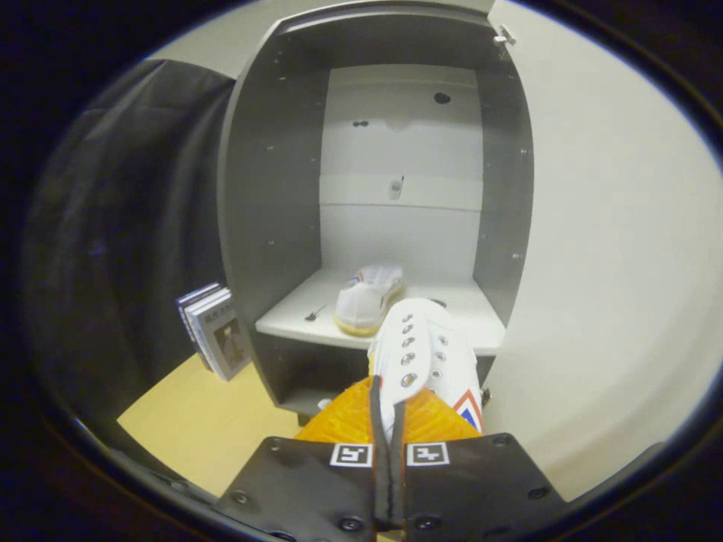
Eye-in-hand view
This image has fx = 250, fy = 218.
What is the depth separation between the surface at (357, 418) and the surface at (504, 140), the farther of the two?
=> I'd say 19.8 centimeters.
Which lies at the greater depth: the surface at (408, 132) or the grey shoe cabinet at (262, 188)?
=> That would be the surface at (408, 132).
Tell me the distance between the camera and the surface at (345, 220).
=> Somewhere near 54.1 centimeters.
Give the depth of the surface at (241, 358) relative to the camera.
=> That's 60.4 centimeters.
